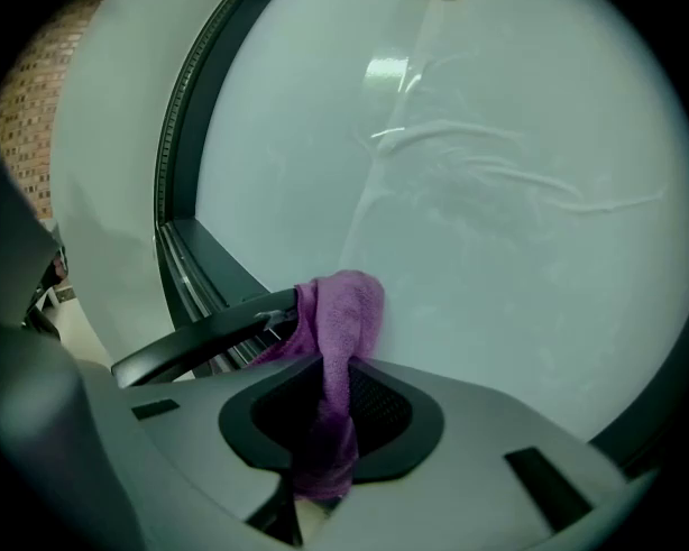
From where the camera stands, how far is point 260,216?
0.177 meters

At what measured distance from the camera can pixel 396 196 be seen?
0.339 feet

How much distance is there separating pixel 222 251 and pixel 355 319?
0.241 meters

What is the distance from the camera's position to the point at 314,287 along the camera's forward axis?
12.6cm

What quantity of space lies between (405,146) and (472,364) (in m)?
0.161

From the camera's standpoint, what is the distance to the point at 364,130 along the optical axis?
9.9 cm

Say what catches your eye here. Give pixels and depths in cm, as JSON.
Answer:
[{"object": "purple cloth", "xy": [337, 336], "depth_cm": 11.1}]

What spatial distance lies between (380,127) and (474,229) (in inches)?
3.60

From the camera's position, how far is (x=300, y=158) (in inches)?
5.22

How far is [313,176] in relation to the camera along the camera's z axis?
5.13 inches

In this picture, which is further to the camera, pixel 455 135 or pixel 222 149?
pixel 222 149

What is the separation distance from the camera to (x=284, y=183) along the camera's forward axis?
0.487 ft

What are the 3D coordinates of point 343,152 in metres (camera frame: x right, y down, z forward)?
(0.000, -0.094, 0.112)

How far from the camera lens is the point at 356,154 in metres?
0.108

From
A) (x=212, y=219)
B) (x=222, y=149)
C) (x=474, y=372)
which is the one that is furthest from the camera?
(x=212, y=219)

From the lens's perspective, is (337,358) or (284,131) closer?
(337,358)

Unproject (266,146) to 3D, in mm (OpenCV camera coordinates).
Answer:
(-86, -143, 150)

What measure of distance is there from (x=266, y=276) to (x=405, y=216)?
0.549 feet
